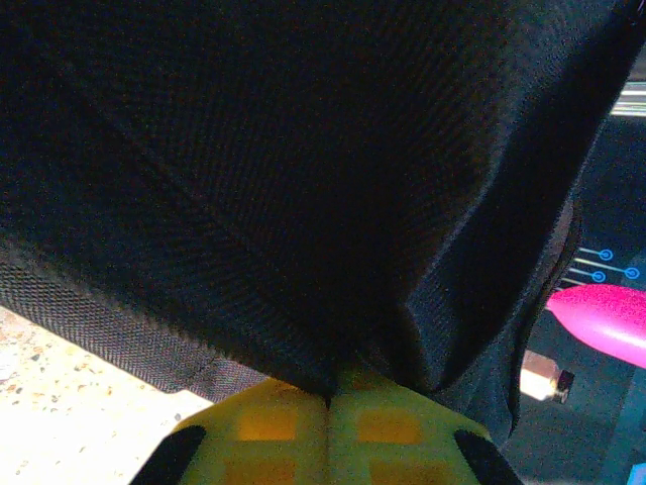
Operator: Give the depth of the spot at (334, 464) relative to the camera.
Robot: The camera is 0.055 m from the spot at (334, 464).
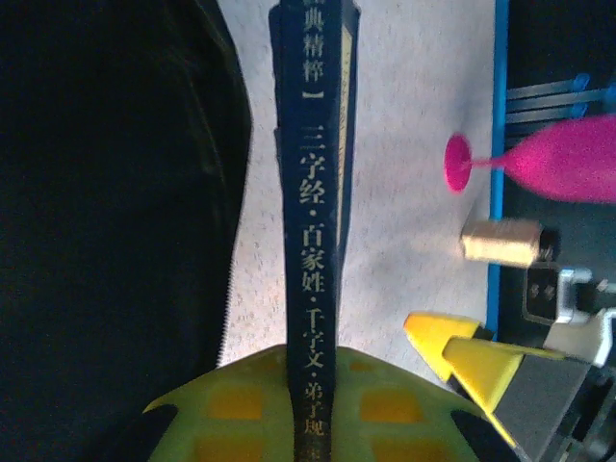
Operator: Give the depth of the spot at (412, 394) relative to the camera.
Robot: The camera is 0.070 m from the spot at (412, 394).
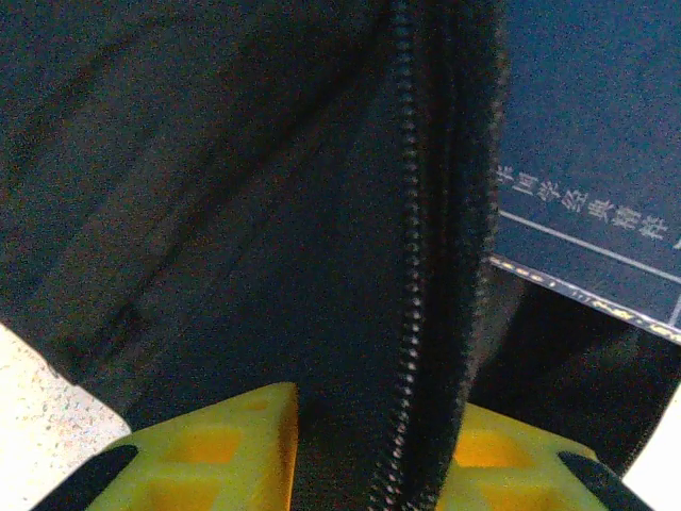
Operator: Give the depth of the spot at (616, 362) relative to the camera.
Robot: The camera is 0.161 m from the spot at (616, 362).
